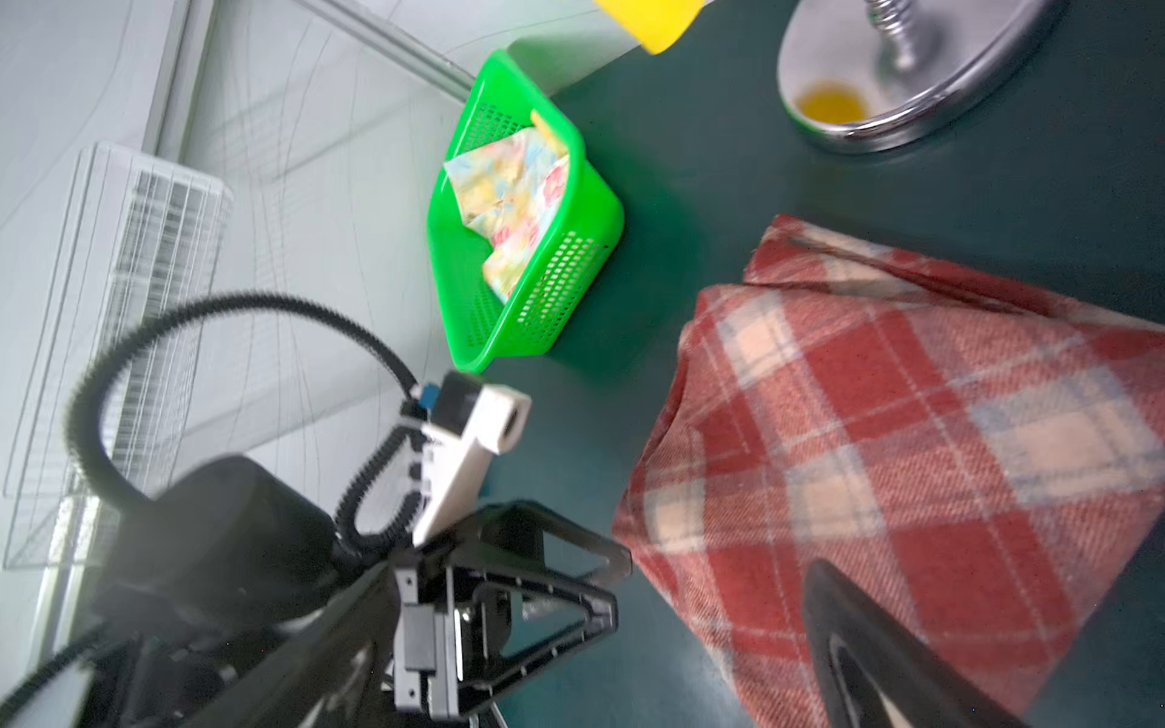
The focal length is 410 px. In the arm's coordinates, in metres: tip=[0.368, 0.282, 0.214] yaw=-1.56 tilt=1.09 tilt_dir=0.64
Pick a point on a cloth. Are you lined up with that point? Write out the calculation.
Cloth: pixel (912, 423)
Where the gripper would land if lowered straight down: (863, 549)
Offset right in the image ≈ 0.035 m
Offset up in the image ≈ 0.058 m
Image right, in the arm's axes = (cos(yaw), sin(yaw)) = (cos(-1.56), sin(-1.56)) = (0.011, -1.000)
Image up, in the arm's axes = (-sin(yaw), cos(yaw)) = (1.000, 0.011)
Move = offset right * image right + offset up * image up = 0.035 * (0.011, -1.000) + 0.058 * (1.000, 0.011) = (0.058, -0.034) m
Goal = tip + move = (0.368, 0.282) + (0.058, -0.034) = (0.426, 0.248) m
Distance to move = sqrt(0.058^2 + (-0.034)^2) = 0.067 m
Lined up (within 0.02 m)? 0.067 >= 0.02, so no
